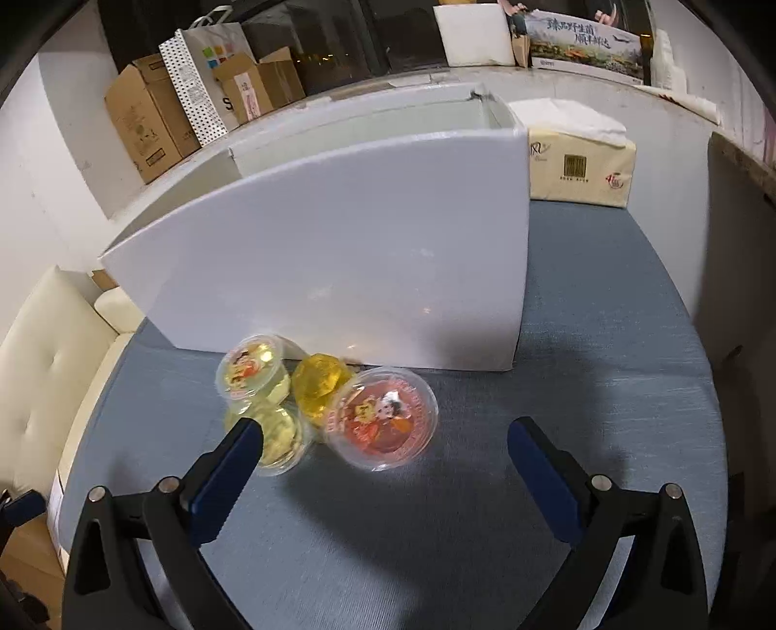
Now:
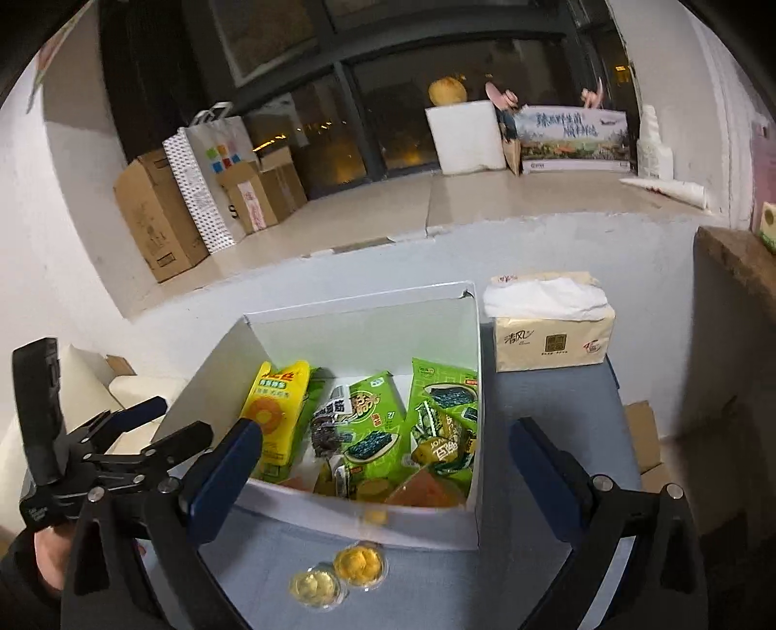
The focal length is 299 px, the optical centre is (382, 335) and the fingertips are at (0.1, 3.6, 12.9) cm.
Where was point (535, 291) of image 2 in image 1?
[547, 106]
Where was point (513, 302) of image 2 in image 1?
[524, 115]
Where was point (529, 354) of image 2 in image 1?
[546, 175]
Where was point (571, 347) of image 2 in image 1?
[591, 175]
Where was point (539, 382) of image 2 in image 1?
[558, 210]
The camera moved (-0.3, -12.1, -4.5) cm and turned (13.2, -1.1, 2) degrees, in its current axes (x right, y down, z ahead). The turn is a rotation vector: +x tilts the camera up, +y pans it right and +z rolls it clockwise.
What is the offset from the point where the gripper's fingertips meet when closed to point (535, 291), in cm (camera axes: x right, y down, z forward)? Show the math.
Same point in image 1: (547, 106)
Lens distortion: too large to triangulate
Estimated depth ≈ 26.1 cm
Right of the camera ≈ 14.9 cm
Down from the camera ≈ -4.2 cm
Offset = (right, down, depth) − fingertips = (14.9, -4.2, 26.1) − (0.1, 3.6, 12.9) = (14.8, -7.8, 13.2) cm
Between the fingers? no
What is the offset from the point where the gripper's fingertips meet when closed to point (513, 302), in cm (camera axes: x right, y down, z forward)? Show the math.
Same point in image 1: (524, 115)
Lens distortion: too large to triangulate
Estimated depth ≈ 27.1 cm
Right of the camera ≈ 12.8 cm
Down from the camera ≈ -3.2 cm
Offset = (right, down, depth) − fingertips = (12.8, -3.2, 27.1) − (0.1, 3.6, 12.9) = (12.7, -6.8, 14.2) cm
Between the fingers? no
